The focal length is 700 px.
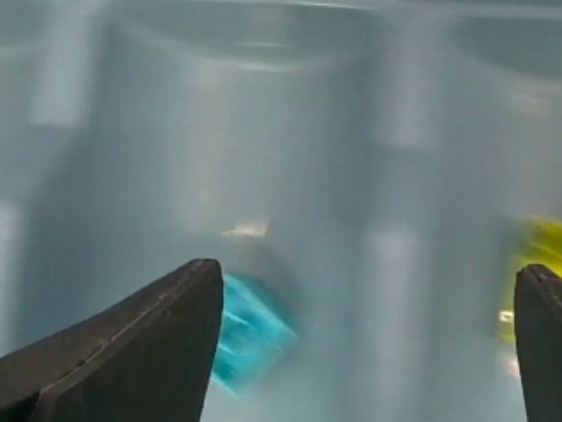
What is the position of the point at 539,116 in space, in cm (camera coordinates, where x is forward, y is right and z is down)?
(25.8, 10.0, -3.7)

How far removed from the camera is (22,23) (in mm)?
273

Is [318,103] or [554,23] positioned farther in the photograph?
[318,103]

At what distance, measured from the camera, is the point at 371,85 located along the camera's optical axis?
0.234 m

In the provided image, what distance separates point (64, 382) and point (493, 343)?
7.69 inches

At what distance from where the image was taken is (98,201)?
0.854ft

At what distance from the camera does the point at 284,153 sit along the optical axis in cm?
27.3

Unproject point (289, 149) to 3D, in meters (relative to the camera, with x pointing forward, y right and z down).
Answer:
(0.272, 0.004, -0.024)

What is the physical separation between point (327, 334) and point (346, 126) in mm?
79

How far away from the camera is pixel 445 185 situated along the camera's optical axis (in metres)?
0.248

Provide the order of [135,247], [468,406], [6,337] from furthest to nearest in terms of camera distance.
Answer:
[135,247] → [468,406] → [6,337]

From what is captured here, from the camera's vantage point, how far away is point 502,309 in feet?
0.821

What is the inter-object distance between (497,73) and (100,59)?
146 mm

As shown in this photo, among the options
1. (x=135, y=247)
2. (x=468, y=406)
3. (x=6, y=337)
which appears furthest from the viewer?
(x=135, y=247)

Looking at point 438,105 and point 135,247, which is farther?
point 135,247

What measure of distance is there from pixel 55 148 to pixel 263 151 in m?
0.074

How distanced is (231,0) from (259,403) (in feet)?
0.476

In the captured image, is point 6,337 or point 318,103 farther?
point 318,103

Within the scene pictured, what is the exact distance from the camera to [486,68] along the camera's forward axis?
0.833 feet

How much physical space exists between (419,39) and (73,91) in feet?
0.397

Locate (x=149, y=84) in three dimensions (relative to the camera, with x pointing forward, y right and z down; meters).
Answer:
(0.274, -0.049, -0.048)

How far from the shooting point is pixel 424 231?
8.08 inches

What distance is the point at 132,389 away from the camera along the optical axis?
0.343ft
